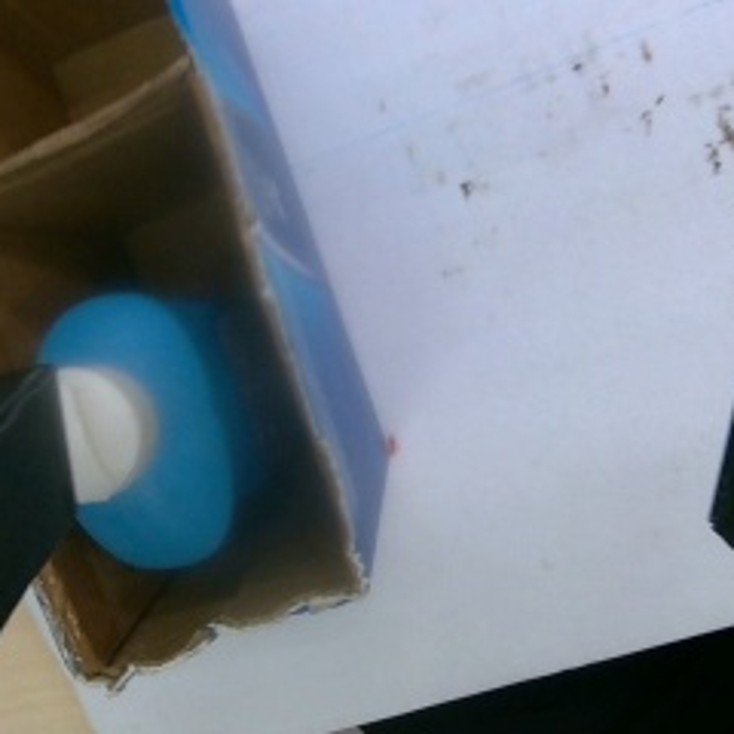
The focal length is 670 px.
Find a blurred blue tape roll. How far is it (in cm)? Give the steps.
Position in the image: (181, 460)
Opposite edges: (121, 293), (184, 564)
Size in the image = √((184 - 121)² + (564 - 293)²) = 278 px
Real size ≈ 8.1 cm
Depth = focal length × real size / size in the image = 670 × 8.1 / 278 = 19.5 cm
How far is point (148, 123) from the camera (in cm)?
19.0
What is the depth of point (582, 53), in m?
0.313
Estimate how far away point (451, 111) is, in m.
0.323
